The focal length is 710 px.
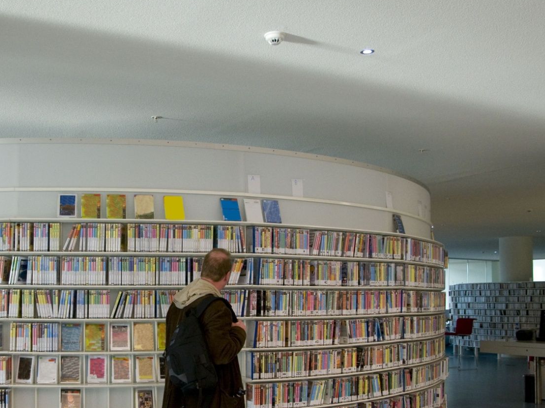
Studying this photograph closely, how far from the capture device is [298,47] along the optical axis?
181 inches

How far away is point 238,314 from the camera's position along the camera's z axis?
5.03m

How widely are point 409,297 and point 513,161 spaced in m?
2.84

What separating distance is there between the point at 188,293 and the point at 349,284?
76.7 inches

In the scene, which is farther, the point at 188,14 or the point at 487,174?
the point at 487,174

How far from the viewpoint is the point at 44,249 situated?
15.1 ft

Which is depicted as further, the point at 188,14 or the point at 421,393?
the point at 421,393

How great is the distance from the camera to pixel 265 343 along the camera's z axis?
511cm

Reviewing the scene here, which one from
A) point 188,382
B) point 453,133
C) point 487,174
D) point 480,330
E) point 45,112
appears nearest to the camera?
point 188,382

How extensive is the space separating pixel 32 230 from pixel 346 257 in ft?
8.03

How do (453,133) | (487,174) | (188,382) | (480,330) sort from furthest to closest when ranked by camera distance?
(480,330)
(487,174)
(453,133)
(188,382)

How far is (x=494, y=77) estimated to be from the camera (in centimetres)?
531

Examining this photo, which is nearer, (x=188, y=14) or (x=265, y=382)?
(x=188, y=14)

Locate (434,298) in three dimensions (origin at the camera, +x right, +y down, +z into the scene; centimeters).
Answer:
(153, 91, 697)

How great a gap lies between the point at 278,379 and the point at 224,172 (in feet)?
5.15

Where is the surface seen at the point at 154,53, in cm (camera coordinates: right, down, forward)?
(-76, -97, 459)

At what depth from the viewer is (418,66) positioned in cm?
502

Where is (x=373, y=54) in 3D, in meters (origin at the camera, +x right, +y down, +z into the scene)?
(0.63, -0.96, 4.76)

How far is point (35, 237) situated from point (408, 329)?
3.36m

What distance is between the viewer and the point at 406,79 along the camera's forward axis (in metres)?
5.29

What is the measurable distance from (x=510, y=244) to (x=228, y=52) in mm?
15124

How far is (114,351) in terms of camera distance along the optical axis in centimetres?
464

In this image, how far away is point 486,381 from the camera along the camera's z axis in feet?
41.6
